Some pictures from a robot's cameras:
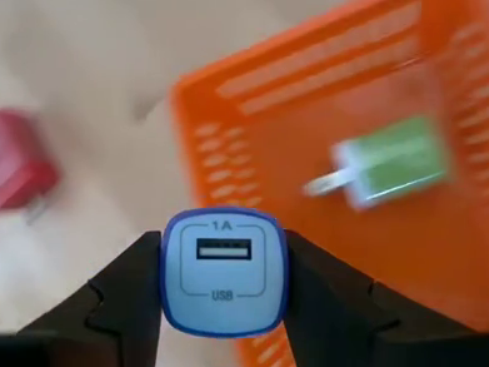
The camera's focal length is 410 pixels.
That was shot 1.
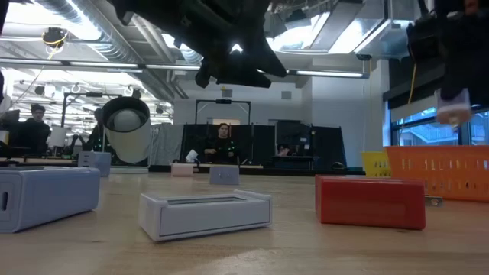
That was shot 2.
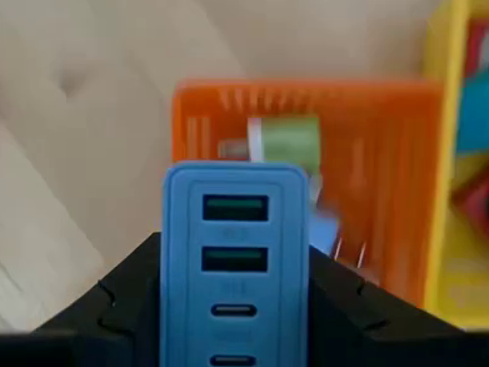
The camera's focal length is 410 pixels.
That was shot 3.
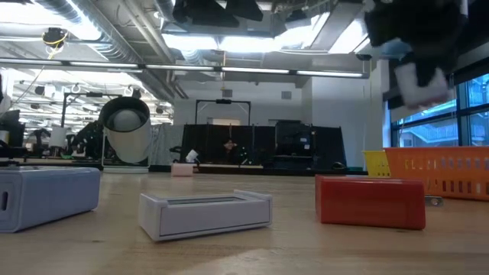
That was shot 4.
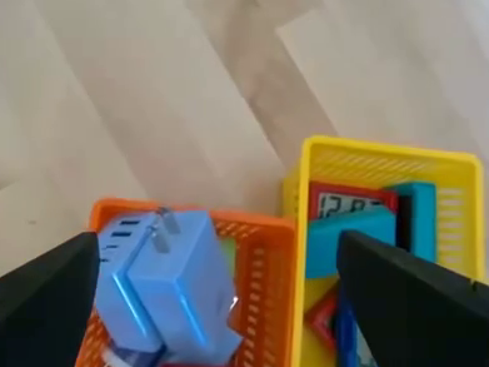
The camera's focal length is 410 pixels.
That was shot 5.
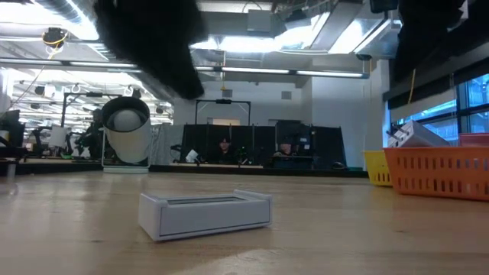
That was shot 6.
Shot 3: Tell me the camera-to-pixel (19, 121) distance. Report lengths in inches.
roughly 9.4 inches

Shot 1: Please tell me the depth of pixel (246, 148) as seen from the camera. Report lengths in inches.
roughly 8.3 inches

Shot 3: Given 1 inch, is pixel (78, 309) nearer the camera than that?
no

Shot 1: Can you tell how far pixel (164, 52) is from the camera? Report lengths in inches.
roughly 9.1 inches

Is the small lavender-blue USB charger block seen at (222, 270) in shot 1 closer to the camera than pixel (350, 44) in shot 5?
yes

